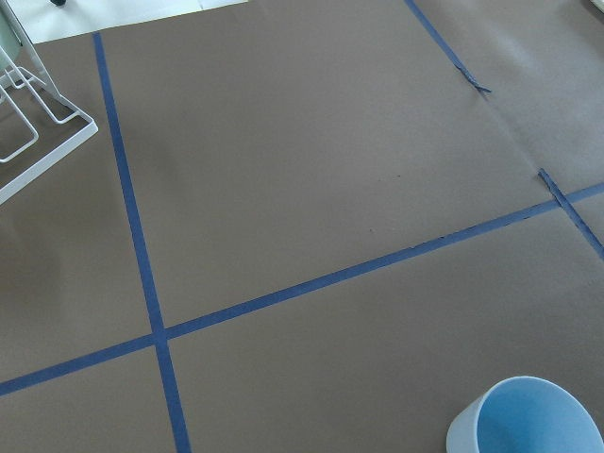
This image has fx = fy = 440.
depth difference (the point at (543, 178) farther than the point at (445, 326)) = 7.8cm.
proximity winner the point at (47, 260) vs the point at (303, 419) = The point at (303, 419).
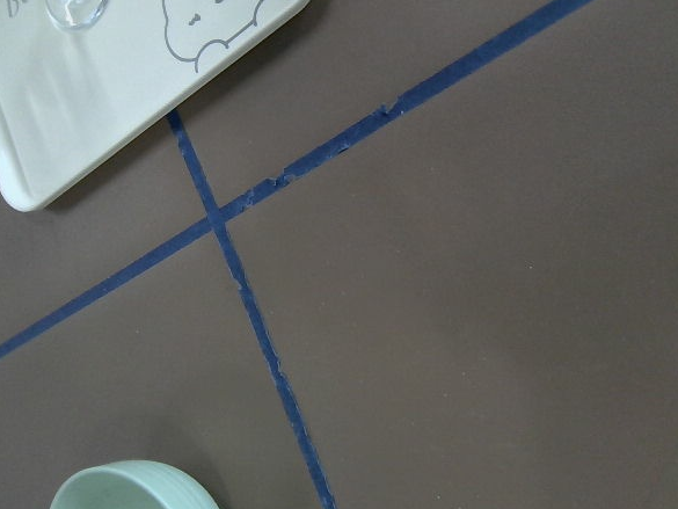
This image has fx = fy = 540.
proximity winner the point at (456, 383) vs the point at (58, 40) = The point at (456, 383).
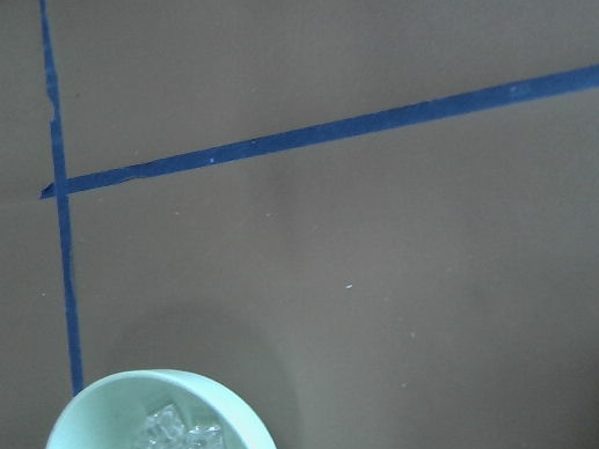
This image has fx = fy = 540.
proximity winner the point at (257, 422) vs the point at (4, 145) = The point at (257, 422).
